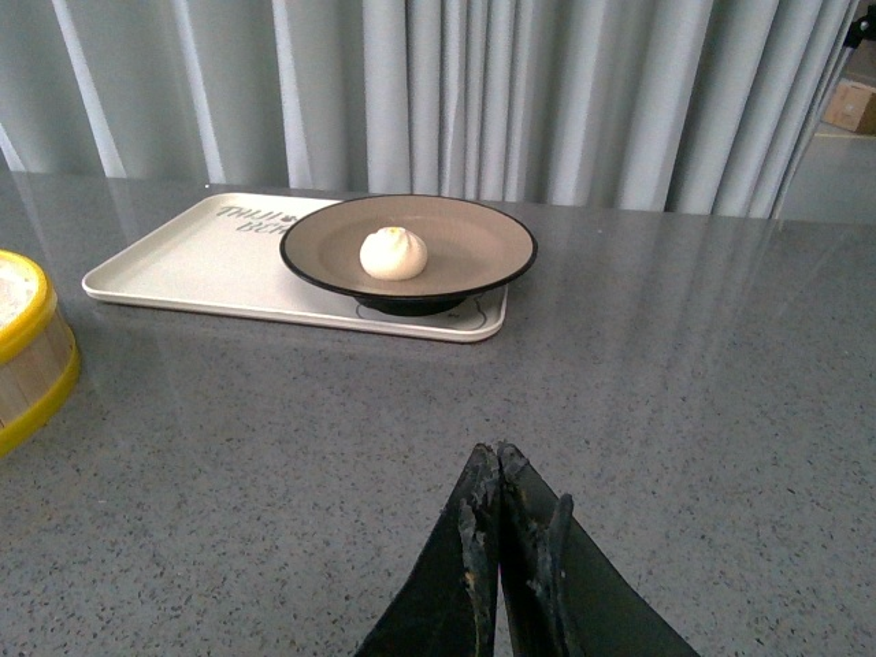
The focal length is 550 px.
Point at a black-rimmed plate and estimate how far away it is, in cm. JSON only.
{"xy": [479, 247], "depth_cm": 51.4}
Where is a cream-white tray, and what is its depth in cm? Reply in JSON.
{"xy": [211, 260], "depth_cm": 54.9}
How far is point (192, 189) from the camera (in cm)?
74.1
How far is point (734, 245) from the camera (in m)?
0.613
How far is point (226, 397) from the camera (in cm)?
36.8
